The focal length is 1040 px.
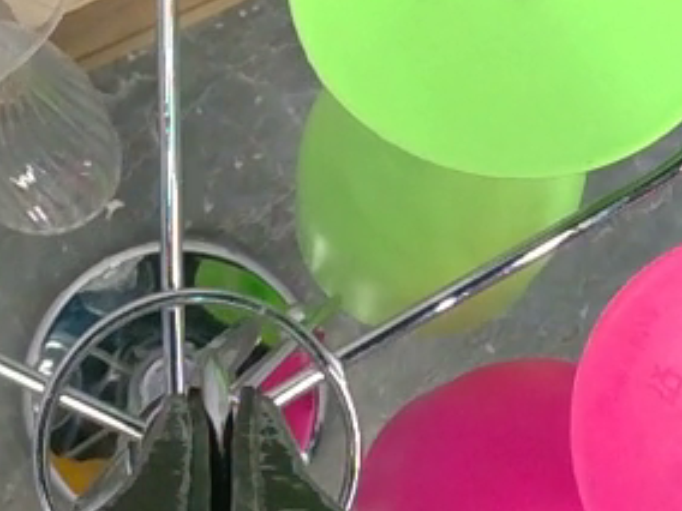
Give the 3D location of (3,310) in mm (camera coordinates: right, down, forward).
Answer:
(-162, 26, 483)

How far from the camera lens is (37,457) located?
464mm

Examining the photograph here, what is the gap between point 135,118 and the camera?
0.509 meters

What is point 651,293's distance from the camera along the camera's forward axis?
0.181 metres

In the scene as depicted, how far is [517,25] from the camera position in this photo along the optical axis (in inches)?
7.15

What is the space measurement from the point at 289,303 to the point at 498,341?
0.108 m

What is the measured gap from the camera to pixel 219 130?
0.516 metres

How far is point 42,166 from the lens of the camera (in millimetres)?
495

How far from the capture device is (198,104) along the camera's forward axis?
0.515m

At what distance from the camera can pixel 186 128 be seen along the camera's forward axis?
51.3 centimetres

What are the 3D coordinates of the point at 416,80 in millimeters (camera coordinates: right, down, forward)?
(12, -29, 176)

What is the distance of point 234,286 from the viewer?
503 millimetres

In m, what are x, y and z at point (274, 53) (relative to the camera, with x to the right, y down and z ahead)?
(-0.035, -0.101, 0.527)
